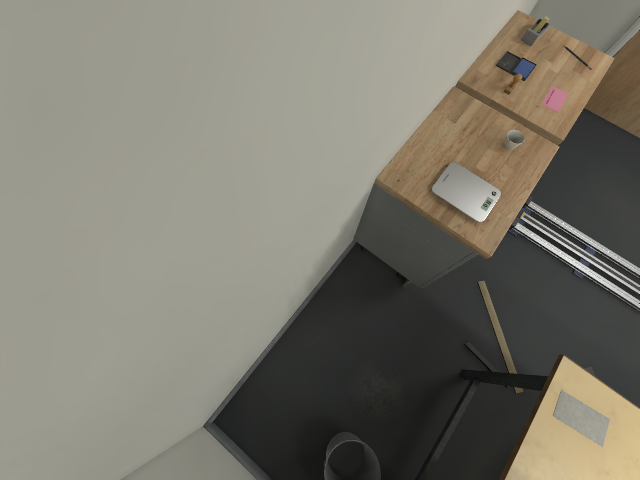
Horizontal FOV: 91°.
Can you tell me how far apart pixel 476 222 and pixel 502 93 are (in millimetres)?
652

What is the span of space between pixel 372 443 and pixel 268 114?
5.733 feet

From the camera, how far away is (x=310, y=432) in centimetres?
162.4

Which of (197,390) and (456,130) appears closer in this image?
(197,390)

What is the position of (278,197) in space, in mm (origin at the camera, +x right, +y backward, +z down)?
(-73, -557, -75)

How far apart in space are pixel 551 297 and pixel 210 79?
2.264 metres

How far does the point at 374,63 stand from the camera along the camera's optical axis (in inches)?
21.24

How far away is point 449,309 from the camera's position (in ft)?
6.117

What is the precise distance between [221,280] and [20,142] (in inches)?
16.23

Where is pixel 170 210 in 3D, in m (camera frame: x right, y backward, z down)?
(-0.159, -0.337, -0.031)

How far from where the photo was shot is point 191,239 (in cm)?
40.7

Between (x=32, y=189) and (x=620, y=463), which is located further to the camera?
(x=620, y=463)

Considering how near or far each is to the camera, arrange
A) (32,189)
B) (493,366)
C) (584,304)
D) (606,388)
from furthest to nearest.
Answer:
(584,304)
(493,366)
(606,388)
(32,189)

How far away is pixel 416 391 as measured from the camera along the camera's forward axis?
1.706 meters

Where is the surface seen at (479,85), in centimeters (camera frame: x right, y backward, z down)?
(70.0, -138.9, -67.8)

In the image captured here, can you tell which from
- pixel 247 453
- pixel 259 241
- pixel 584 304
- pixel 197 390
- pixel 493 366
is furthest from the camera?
pixel 584 304

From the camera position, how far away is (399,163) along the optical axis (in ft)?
4.057

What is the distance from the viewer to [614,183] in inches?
86.74

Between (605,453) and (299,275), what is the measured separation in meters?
1.109

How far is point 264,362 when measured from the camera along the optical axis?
1.733 metres

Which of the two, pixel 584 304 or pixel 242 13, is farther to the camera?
pixel 584 304

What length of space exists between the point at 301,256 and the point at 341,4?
0.724m

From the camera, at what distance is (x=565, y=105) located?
1.365 m
